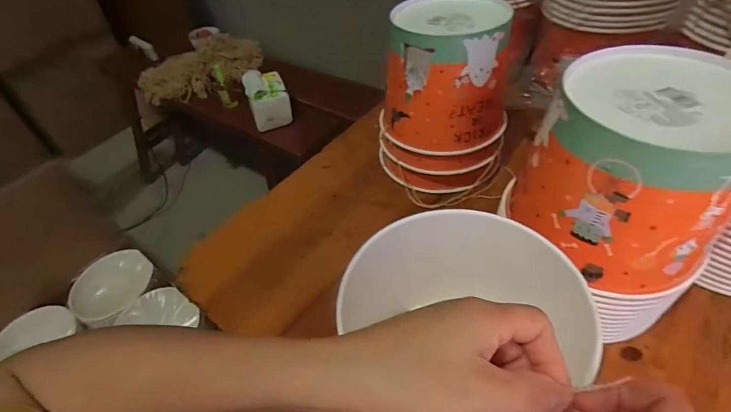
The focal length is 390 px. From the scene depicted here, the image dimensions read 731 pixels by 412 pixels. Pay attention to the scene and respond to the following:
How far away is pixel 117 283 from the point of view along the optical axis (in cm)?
78.2

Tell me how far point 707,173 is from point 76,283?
943 mm

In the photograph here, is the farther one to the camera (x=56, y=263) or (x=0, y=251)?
(x=56, y=263)

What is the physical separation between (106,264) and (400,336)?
81.4 centimetres

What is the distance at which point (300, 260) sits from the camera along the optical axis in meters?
0.458

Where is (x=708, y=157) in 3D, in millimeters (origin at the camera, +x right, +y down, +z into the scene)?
(201, -29, 241)

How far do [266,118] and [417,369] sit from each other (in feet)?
2.827

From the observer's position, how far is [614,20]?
0.503 meters

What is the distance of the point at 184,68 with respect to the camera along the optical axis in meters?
1.122

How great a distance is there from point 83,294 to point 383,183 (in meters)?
0.649

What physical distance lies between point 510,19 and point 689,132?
22.3 centimetres

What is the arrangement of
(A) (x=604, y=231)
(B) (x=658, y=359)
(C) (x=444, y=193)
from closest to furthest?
(A) (x=604, y=231) → (B) (x=658, y=359) → (C) (x=444, y=193)

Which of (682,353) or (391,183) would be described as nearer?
(682,353)

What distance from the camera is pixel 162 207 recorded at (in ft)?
4.734

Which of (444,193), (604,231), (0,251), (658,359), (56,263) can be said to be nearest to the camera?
(604,231)

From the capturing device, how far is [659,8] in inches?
18.81

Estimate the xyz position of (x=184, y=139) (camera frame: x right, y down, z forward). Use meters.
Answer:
(-0.770, -0.282, 1.598)

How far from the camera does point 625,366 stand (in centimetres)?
36.4

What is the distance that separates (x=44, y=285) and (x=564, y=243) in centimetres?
118.6

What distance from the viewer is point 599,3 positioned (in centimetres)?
49.6

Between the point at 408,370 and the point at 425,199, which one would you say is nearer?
the point at 408,370

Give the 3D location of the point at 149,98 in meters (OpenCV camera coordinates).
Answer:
(-0.649, -0.321, 1.124)

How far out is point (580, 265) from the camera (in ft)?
1.041
